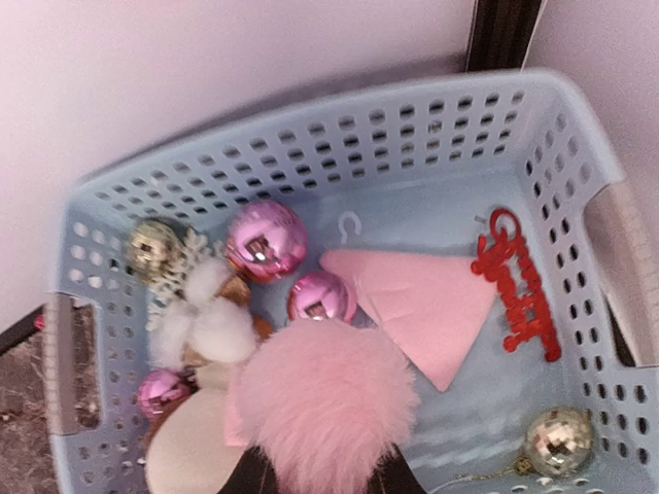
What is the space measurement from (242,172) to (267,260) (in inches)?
2.03

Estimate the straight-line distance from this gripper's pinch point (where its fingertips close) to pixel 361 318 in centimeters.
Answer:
9.8

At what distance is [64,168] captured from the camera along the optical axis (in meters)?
0.170

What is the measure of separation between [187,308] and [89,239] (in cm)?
8.8

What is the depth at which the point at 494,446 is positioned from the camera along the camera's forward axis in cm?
15.8

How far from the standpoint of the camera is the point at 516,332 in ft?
0.567

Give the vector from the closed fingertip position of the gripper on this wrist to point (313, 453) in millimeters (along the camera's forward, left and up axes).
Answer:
(-24, 2, 6)

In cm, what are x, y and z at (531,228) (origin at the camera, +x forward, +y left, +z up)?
(18.3, -12.5, 1.1)

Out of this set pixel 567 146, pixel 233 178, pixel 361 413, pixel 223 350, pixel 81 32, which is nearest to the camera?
pixel 361 413

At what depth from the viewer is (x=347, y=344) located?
0.091 m

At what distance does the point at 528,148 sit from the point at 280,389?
18.1 cm

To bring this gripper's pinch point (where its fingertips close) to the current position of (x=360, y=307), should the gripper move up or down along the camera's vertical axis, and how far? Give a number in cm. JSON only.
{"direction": "up", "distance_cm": 2.0}

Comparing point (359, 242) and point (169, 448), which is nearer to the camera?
point (169, 448)

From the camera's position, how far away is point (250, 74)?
176mm

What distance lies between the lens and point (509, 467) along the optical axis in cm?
15.3

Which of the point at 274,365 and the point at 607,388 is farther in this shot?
the point at 607,388

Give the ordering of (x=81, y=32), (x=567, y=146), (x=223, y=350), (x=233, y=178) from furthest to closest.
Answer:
(x=233, y=178) > (x=223, y=350) > (x=567, y=146) > (x=81, y=32)

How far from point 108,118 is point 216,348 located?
0.136 m

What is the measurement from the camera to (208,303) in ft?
0.587

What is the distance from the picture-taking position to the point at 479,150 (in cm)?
18.8

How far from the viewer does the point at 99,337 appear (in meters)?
0.184

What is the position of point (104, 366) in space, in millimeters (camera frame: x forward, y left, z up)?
(180, 132, -73)

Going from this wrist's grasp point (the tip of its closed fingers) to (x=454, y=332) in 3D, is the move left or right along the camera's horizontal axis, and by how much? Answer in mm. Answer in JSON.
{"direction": "right", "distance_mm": 73}

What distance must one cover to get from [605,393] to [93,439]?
274 millimetres

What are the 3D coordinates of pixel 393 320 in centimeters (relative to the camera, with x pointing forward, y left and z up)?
(18.3, -4.0, -3.9)

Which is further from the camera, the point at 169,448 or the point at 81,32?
the point at 169,448

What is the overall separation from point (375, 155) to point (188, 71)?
4.34 inches
